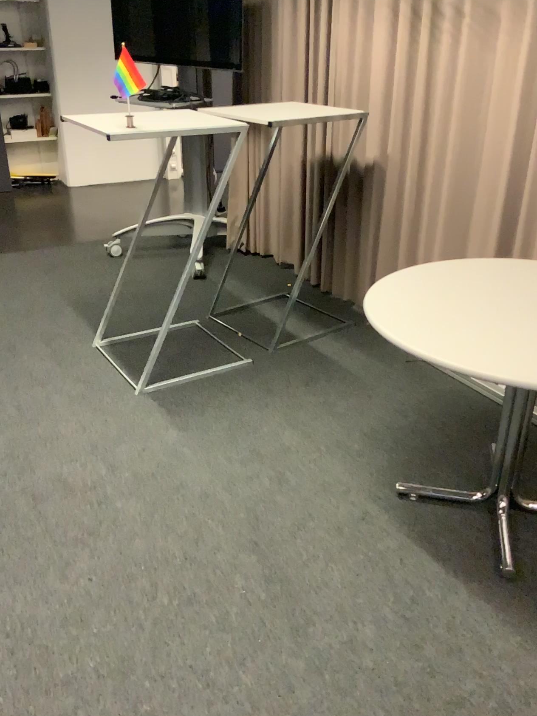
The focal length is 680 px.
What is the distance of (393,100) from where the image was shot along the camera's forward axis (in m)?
3.26

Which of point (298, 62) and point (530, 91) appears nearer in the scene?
point (530, 91)

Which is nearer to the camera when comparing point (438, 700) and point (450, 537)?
point (438, 700)

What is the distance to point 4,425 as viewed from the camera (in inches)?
107

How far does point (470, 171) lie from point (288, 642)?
7.01 ft

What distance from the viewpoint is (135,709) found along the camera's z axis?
1601 mm

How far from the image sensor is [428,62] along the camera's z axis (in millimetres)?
3015

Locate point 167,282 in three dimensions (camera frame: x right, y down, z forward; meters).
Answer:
(-0.63, -0.47, 4.23)

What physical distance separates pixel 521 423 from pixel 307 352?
1.29m

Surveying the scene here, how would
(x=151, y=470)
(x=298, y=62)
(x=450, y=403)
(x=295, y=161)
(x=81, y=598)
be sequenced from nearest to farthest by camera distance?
(x=81, y=598), (x=151, y=470), (x=450, y=403), (x=298, y=62), (x=295, y=161)

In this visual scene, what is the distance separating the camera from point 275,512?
227 cm

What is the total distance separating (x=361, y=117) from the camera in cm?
323

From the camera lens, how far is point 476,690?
1.64 meters

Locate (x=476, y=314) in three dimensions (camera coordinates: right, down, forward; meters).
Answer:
(0.59, -0.12, 1.92)

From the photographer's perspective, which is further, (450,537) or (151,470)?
(151,470)

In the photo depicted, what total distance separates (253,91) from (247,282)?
1176mm

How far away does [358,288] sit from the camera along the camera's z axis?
12.8 feet

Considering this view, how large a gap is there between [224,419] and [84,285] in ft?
6.02

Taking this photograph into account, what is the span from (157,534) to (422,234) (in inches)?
78.4

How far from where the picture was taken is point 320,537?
2.15 metres

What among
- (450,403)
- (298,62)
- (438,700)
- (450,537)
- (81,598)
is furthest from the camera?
(298,62)

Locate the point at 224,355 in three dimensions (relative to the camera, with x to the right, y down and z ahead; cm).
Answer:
(-21, -1, 331)

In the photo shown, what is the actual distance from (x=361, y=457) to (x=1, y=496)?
1.29m
